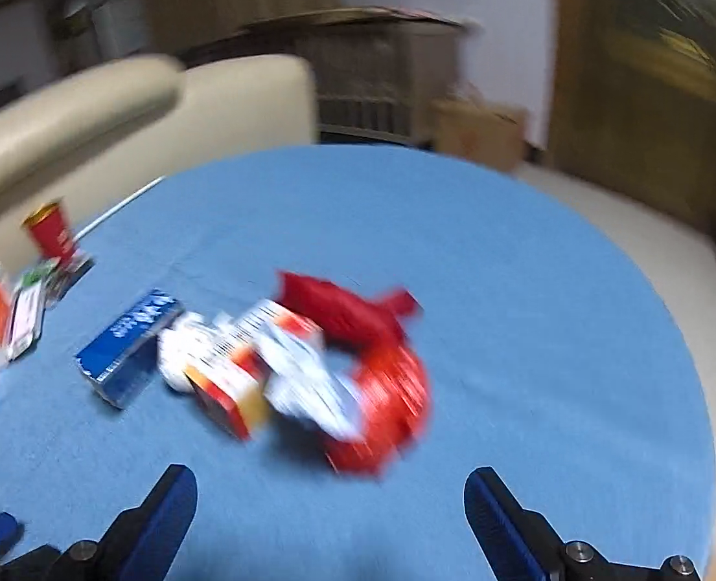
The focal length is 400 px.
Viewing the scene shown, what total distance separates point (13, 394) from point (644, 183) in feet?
8.87

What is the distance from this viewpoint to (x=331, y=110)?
6.945 feet

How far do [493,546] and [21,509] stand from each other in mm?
308

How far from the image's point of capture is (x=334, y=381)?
0.19 meters

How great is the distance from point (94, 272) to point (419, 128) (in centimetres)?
189.7

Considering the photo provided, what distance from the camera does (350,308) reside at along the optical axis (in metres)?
0.28

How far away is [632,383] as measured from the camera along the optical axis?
0.841 feet

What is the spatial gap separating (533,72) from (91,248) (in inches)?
92.46

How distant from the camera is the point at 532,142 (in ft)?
7.11

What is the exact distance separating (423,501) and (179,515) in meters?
0.15

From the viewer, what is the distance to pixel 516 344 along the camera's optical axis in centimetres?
29.3

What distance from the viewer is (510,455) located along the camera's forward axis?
0.22m

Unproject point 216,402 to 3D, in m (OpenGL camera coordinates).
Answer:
(-0.082, -0.064, -0.215)

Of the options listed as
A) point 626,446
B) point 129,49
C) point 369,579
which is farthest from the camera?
point 129,49

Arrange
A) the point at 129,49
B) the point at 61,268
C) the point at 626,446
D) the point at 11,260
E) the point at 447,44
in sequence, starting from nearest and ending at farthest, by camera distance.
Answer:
the point at 626,446, the point at 61,268, the point at 11,260, the point at 447,44, the point at 129,49

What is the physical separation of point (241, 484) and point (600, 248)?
44.6 cm

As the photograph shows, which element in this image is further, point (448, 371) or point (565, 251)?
point (565, 251)

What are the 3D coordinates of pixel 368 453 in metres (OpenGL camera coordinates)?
(0.007, -0.089, -0.205)

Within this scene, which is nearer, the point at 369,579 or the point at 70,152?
the point at 369,579

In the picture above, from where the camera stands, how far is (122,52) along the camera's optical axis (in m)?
3.00

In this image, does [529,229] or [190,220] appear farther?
[190,220]

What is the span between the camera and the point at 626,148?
1842 millimetres

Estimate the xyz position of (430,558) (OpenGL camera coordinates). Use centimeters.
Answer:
(4.1, -13.8, -17.2)
